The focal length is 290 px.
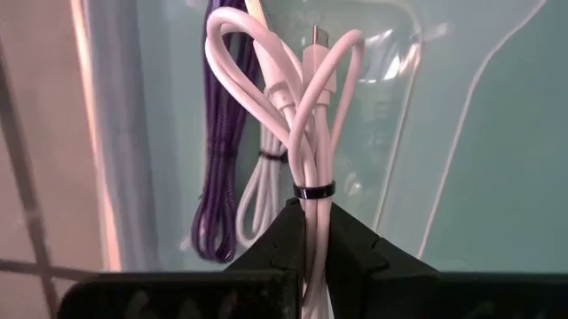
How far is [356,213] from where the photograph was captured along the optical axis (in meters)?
0.194

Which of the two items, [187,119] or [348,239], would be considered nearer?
[348,239]

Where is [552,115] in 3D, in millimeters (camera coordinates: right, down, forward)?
(152, -27, 162)

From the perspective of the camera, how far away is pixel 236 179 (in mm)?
191

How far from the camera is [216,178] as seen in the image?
183 millimetres

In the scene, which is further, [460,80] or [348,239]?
[460,80]

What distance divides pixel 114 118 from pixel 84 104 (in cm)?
2.7

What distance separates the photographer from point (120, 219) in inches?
8.41

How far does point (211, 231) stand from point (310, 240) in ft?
0.403

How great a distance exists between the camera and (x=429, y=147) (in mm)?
176

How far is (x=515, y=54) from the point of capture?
0.155 metres

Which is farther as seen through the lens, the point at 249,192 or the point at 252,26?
the point at 249,192

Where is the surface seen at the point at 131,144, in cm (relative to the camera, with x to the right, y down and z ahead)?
(-10.6, -1.2, 19.6)

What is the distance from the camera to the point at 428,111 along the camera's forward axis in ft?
0.555

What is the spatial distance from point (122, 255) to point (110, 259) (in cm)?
2.1

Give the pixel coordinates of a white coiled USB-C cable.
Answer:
(302, 115)

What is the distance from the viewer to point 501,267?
19.5 cm

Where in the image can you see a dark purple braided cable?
[216, 168]

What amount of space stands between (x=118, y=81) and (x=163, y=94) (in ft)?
0.098
